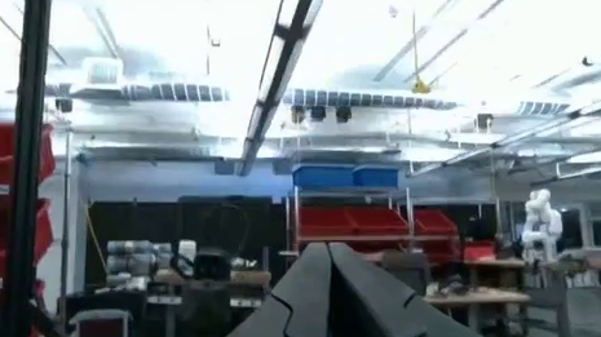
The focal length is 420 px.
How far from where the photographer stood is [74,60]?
2.934m

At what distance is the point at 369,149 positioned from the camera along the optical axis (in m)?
3.747

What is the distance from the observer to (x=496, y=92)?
356.0 centimetres

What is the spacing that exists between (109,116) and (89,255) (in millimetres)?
1161

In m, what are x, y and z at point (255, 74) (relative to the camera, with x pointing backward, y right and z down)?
(-3.250, -0.354, -0.724)

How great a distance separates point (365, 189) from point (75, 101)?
244.1 centimetres

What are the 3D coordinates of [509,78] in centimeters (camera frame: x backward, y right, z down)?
(-337.2, 164.1, -70.8)

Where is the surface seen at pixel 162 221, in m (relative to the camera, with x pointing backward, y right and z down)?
(-3.456, -1.164, 0.445)

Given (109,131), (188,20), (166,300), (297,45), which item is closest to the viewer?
(166,300)

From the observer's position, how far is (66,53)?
2863 mm

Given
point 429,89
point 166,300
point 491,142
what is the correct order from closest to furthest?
point 166,300 < point 429,89 < point 491,142

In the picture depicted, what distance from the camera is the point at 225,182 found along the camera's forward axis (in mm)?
3693

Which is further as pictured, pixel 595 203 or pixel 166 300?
pixel 595 203

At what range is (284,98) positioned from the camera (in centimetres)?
338.0

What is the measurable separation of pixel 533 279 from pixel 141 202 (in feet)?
10.074

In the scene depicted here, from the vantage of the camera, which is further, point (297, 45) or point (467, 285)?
point (467, 285)

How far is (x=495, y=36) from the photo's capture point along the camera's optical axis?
2.868 m

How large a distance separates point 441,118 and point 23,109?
3569mm

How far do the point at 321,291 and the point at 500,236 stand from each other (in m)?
3.629

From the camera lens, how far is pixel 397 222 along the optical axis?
315.6 cm

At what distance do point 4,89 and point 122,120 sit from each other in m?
0.862

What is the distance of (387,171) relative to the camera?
131.48 inches

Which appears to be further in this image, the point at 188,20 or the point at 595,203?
the point at 595,203
